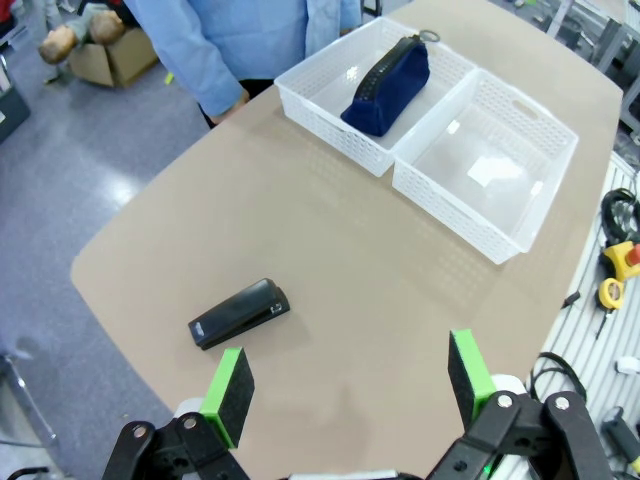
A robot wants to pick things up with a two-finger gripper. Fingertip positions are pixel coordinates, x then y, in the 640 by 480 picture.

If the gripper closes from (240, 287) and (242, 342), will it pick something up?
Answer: Yes

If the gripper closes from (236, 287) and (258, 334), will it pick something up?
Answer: Yes

